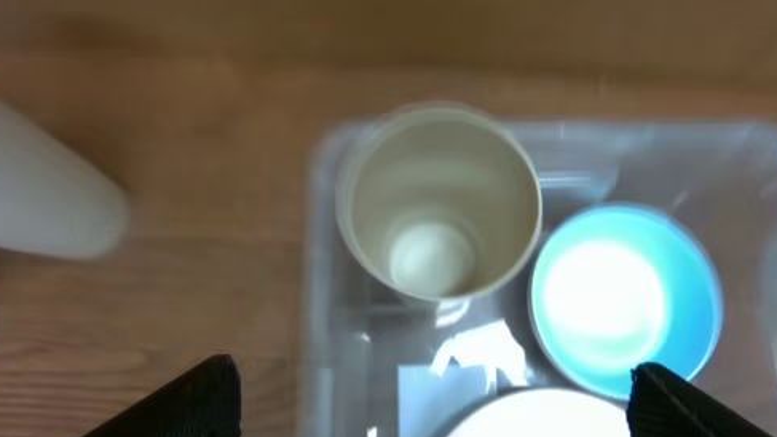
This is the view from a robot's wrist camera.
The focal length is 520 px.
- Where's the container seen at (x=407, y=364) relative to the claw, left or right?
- left
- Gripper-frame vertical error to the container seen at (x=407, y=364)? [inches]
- down: 8.0 inches
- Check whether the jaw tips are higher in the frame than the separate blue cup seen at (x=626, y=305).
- no
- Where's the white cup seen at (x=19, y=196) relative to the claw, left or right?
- left
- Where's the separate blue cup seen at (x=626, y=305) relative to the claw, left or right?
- right
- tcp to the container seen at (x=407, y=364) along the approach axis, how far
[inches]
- 8.4 inches
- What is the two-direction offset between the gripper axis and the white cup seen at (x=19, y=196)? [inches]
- left: 9.3 inches and down: 2.2 inches
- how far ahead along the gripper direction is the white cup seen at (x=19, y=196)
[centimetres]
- 18.9 centimetres
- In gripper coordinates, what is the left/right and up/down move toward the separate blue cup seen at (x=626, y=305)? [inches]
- right: 5.2 inches and down: 6.3 inches
